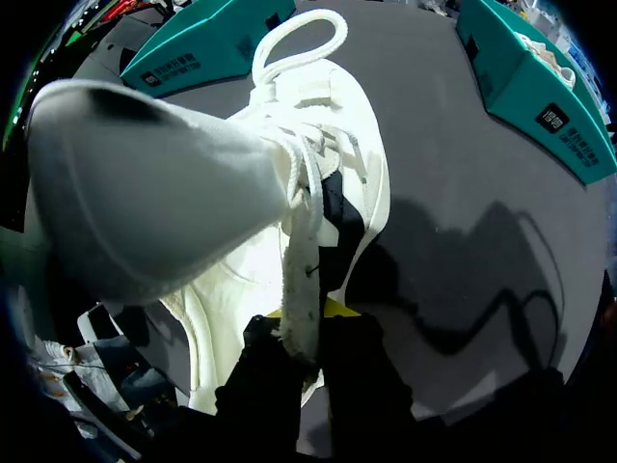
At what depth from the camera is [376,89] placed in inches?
8.91

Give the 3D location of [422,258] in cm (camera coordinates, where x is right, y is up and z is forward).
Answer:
(11.9, -3.7, 19.1)

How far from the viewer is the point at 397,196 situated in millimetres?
206

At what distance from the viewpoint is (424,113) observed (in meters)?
0.208

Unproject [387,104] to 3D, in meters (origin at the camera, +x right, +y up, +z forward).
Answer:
(0.099, 0.153, 0.220)

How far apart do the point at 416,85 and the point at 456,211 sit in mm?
186

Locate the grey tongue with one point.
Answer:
(146,174)

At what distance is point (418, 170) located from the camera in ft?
0.667

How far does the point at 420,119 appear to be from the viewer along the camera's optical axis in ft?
0.684

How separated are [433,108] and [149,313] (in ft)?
1.881

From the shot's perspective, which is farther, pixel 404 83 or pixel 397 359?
pixel 404 83

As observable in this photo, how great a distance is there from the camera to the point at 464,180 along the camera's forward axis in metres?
0.189

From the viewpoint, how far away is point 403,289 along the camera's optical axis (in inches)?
7.55

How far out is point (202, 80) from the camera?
295mm

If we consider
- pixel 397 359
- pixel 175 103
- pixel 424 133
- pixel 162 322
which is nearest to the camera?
pixel 397 359

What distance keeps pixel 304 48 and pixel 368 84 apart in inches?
5.98

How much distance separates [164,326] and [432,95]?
563 mm

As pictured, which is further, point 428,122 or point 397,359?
point 428,122
